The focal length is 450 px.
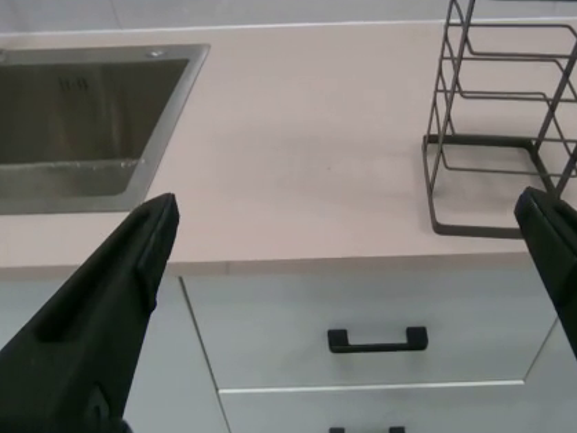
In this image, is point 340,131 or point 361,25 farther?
point 361,25

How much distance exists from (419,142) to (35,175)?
660mm

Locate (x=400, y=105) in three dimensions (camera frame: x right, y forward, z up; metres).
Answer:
(0.135, 0.543, 0.135)

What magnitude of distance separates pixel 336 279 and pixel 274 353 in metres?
0.139

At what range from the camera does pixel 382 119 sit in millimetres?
522

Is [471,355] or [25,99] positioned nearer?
[471,355]

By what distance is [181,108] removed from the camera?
1.878ft

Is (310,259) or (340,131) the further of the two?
(340,131)

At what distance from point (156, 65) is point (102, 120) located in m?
0.141

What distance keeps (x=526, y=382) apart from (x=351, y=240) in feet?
1.148

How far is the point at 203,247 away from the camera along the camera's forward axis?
375 mm

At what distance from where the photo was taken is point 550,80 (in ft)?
1.868

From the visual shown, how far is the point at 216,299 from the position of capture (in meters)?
0.411

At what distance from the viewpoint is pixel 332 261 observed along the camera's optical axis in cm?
35.8

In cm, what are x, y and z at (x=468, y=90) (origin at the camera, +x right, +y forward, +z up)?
(22.8, 56.0, 16.0)

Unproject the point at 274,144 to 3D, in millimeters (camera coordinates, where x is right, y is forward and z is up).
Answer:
(-16, 493, 78)

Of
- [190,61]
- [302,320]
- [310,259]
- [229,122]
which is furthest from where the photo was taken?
[190,61]

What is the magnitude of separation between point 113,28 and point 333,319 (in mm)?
697

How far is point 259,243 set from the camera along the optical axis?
37.3cm

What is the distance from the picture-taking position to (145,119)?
767 millimetres

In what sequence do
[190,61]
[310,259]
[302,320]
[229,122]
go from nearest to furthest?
[310,259], [302,320], [229,122], [190,61]

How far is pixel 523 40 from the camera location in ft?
2.220

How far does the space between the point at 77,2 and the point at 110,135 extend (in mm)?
247
